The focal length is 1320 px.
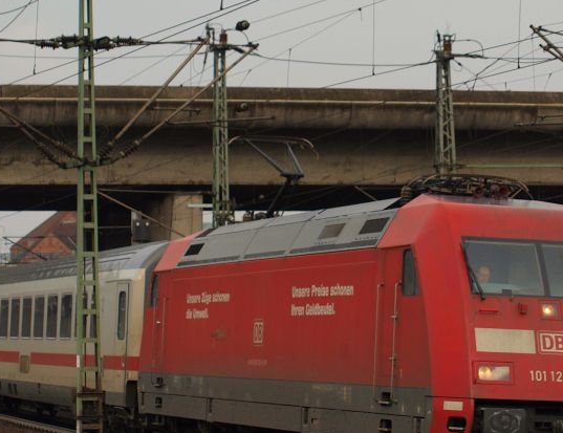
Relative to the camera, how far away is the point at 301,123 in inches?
1655

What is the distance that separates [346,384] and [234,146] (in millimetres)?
26837

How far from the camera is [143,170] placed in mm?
42123

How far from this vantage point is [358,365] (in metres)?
16.6

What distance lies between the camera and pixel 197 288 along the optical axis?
70.4 ft

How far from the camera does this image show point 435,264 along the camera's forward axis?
593 inches

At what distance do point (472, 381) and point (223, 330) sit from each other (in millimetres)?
6466

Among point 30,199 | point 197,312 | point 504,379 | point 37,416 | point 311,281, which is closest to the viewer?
point 504,379

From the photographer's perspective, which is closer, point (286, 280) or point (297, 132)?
point (286, 280)

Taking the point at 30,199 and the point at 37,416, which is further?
the point at 30,199

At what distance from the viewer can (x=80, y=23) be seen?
2018cm

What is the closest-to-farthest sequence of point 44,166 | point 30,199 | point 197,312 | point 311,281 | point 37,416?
point 311,281 < point 197,312 < point 37,416 < point 44,166 < point 30,199

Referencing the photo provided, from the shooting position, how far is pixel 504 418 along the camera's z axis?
47.6 ft

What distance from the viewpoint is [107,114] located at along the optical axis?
1632 inches

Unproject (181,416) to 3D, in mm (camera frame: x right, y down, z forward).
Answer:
(-1634, 3289, 21882)

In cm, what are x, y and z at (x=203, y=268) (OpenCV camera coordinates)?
(-124, 84, 2130)

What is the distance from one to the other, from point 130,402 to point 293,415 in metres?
6.60

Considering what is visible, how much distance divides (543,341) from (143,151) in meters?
28.4

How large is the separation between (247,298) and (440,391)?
549 centimetres

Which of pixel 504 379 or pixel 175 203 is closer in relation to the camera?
pixel 504 379

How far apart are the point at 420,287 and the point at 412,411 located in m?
1.41

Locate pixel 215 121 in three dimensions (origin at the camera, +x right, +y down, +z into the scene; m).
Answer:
(-1.57, -2.27, 31.44)

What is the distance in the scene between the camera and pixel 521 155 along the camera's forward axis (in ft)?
145
